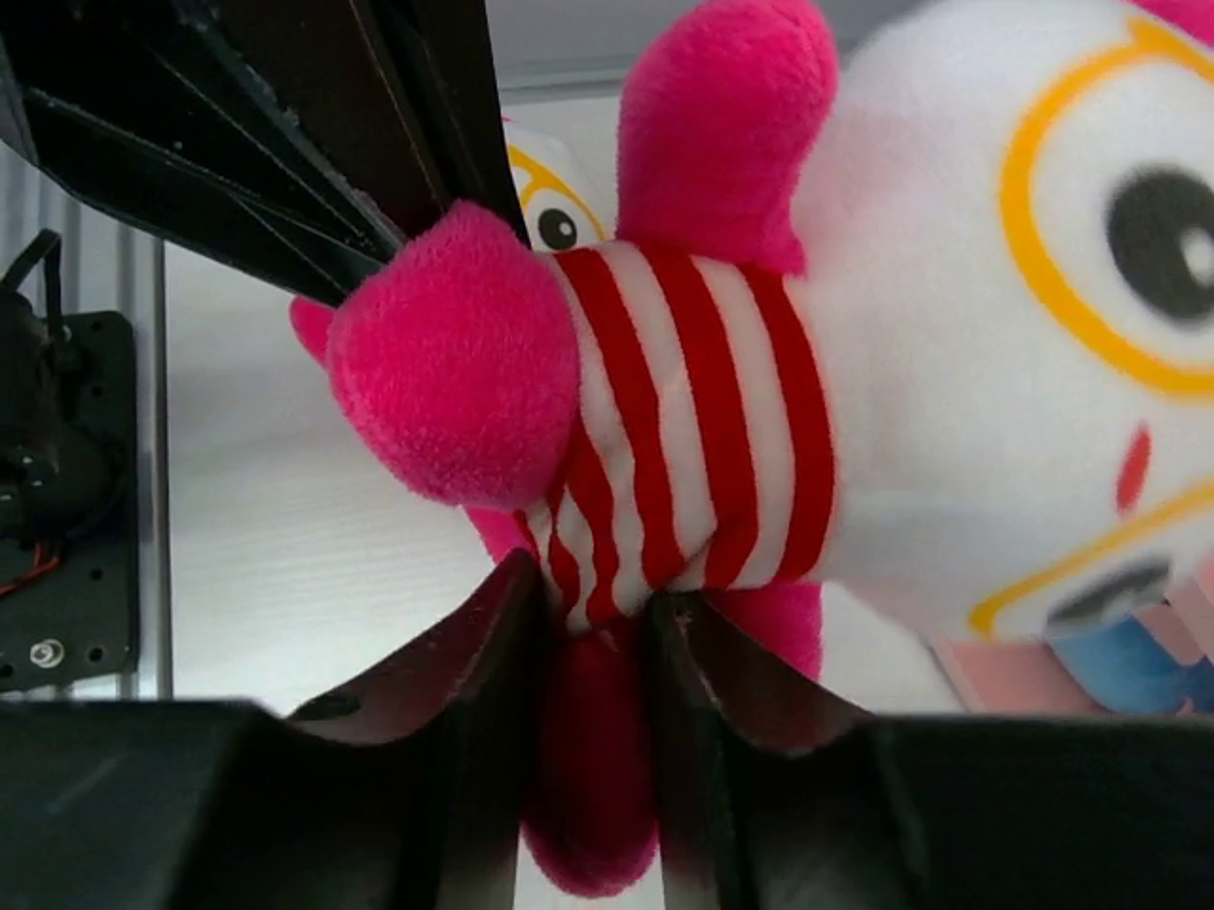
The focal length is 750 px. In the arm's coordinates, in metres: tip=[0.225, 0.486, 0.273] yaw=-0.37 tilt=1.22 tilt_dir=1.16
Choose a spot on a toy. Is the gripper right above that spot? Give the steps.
Toy: pixel (702, 418)
Spot straight below the gripper: (588, 562)
Offset right in the image ≈ 0.010 m
Offset up in the image ≈ 0.009 m
Image right, in the arm's axes = (cos(yaw), sin(yaw)) = (cos(-0.37), sin(-0.37)) = (0.932, -0.362)
Image up, in the arm's axes = (-sin(yaw), cos(yaw)) = (0.362, 0.932)
Move = offset right · image right + offset up · image up = 0.010 · (0.932, -0.362) + 0.009 · (0.362, 0.932) = (0.013, 0.005) m
New position = tip + move = (0.225, 0.486) + (0.013, 0.005) = (0.238, 0.491) m
Length of the move = √(0.013² + 0.005²) = 0.014 m
Lined up (within 0.02 m)? 0.014 < 0.02, so yes
